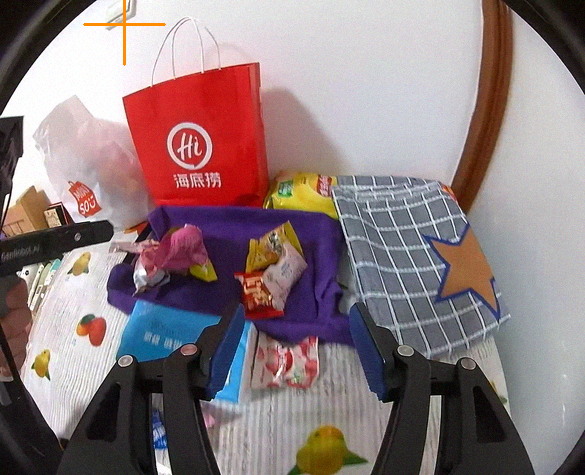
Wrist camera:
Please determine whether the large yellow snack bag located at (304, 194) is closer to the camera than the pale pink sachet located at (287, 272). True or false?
false

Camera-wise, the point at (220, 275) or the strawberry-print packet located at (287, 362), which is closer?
the strawberry-print packet located at (287, 362)

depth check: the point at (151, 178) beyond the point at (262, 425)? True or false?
true

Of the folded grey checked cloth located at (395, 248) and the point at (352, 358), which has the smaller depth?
the point at (352, 358)

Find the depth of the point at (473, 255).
~0.300 m

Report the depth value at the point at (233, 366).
~0.183 m

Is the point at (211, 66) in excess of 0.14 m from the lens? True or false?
true

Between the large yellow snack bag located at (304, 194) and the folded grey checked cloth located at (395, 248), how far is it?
~0.186 m

